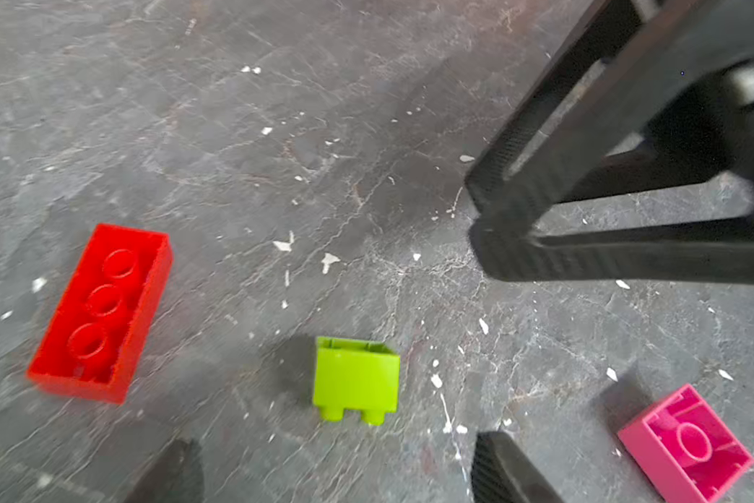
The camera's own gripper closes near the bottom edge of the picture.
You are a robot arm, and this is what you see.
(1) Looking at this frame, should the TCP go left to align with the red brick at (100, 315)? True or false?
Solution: true
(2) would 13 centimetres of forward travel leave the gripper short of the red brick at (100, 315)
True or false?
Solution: false
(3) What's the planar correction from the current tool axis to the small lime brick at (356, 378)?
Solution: right: 0.6 centimetres, down: 5.4 centimetres
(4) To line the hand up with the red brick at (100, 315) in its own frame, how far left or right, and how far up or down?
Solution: left: 9.6 centimetres, down: 4.0 centimetres
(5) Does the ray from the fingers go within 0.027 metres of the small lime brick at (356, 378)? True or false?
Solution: false
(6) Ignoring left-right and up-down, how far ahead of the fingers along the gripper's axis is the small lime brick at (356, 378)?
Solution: 7.3 centimetres
